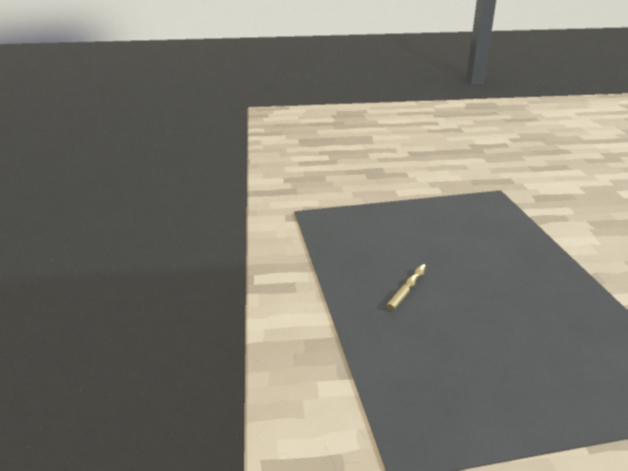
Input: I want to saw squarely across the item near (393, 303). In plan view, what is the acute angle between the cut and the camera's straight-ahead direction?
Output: About 58°.
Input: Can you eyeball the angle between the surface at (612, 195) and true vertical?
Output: About 90°.
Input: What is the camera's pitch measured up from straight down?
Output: About 59°.
